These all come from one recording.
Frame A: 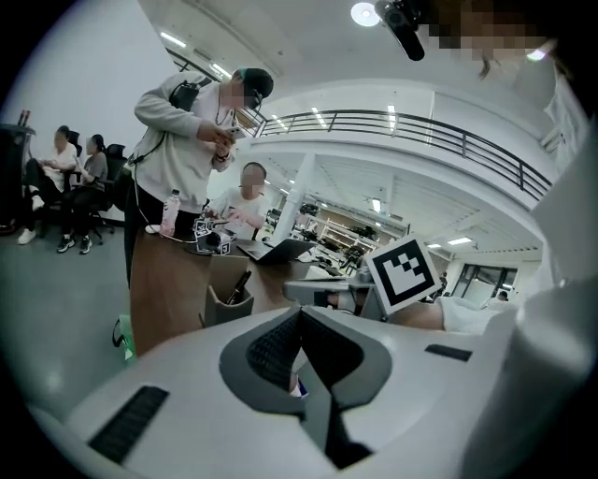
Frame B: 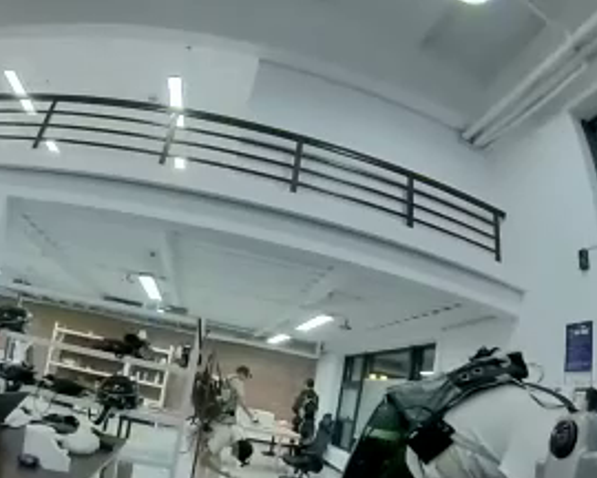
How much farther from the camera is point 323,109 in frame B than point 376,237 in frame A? 2.06 metres
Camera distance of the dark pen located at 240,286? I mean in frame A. ~0.29 metres
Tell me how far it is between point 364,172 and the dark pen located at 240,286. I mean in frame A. ~3.38 metres
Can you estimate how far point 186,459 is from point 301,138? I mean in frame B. ~3.51 metres
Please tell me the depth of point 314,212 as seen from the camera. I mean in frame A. ~2.71 metres
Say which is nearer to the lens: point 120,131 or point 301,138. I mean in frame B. point 120,131
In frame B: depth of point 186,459 ~2.46 metres
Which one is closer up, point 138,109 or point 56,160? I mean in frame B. point 56,160
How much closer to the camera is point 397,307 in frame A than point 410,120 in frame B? 4.56 metres
